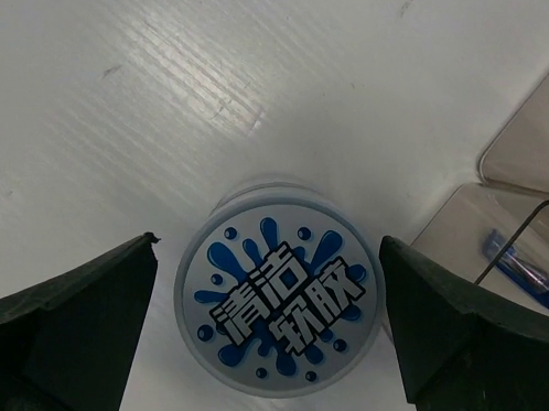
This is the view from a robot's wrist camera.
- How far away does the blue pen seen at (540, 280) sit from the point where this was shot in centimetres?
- 19.5 centimeters
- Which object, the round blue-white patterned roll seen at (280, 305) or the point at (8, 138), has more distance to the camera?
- The point at (8, 138)
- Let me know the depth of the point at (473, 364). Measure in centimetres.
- 7.7 centimeters
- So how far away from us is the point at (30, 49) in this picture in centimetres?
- 18.3 centimeters
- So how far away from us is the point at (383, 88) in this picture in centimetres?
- 18.9 centimeters
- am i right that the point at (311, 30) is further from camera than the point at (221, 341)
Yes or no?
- Yes
